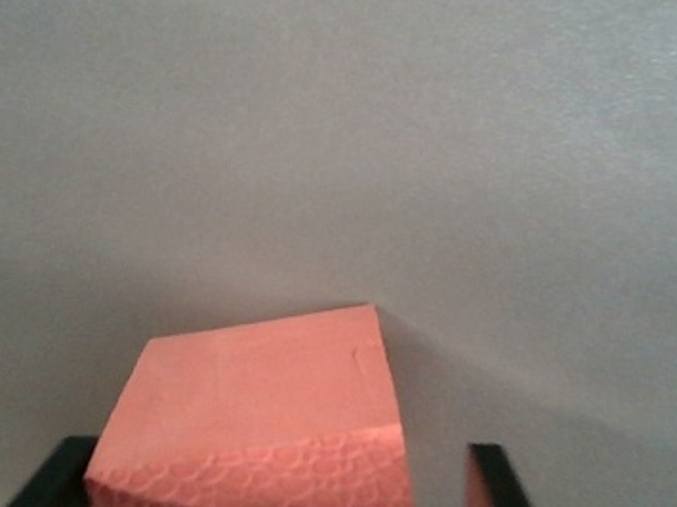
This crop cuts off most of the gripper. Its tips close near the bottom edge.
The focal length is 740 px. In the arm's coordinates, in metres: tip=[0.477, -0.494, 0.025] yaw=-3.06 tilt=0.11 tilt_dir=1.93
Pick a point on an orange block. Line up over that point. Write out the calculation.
Orange block: at (258, 477)
Spot straight below the gripper: (283, 489)
Offset right in the image ≈ -0.003 m
Offset up in the image ≈ 0.021 m
Image right, in the arm's axes = (cos(yaw), sin(yaw)) = (cos(-3.06), sin(-3.06)) = (-0.997, -0.082)
Image up, in the arm's axes = (-sin(yaw), cos(yaw)) = (0.082, -0.997)
Move = offset right × image right + offset up × image up = -0.003 × (-0.997, -0.082) + 0.021 × (0.082, -0.997) = (0.005, -0.021) m
New position = tip + move = (0.477, -0.494) + (0.005, -0.021) = (0.482, -0.515) m
Distance to move = √(0.005² + (-0.021)²) = 0.022 m
Already lined up (within 0.02 m)? 0.022 ≥ 0.02, so no
